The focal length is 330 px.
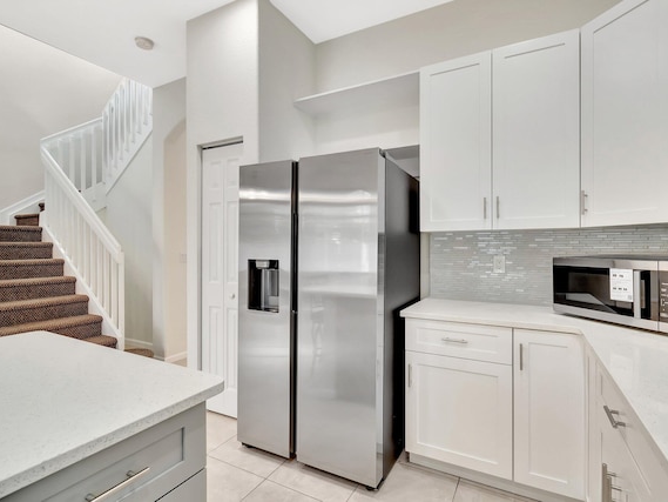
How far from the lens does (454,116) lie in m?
1.99

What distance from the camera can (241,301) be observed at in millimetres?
2133

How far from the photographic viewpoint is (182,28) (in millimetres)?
2760

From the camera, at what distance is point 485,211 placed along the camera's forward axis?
1.92 meters

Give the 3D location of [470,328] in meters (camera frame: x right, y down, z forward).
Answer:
(0.72, 0.41, 1.72)

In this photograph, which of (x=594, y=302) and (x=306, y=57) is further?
(x=306, y=57)

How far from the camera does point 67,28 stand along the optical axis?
8.99 feet

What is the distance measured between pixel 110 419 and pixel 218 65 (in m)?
2.50

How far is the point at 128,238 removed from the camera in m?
4.34

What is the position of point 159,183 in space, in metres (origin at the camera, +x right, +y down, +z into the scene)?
(-1.83, -0.70, 3.62)

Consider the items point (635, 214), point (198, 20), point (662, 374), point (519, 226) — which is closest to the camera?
point (662, 374)

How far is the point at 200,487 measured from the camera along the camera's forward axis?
2.76ft

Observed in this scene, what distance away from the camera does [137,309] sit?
4.23 metres

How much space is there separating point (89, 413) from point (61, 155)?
4.94 meters

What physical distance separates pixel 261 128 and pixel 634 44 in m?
2.09

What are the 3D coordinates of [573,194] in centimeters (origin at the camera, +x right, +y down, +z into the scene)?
(127, -30, 171)

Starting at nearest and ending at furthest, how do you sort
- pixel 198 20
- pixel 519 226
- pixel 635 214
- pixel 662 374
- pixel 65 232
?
pixel 662 374
pixel 635 214
pixel 519 226
pixel 198 20
pixel 65 232

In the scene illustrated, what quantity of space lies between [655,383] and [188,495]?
1.23m

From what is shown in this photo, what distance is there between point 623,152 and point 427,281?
51.7 inches

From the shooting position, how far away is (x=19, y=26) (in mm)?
2709

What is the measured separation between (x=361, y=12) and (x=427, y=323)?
2295 millimetres

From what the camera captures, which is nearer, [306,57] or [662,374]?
[662,374]

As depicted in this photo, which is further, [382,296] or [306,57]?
[306,57]
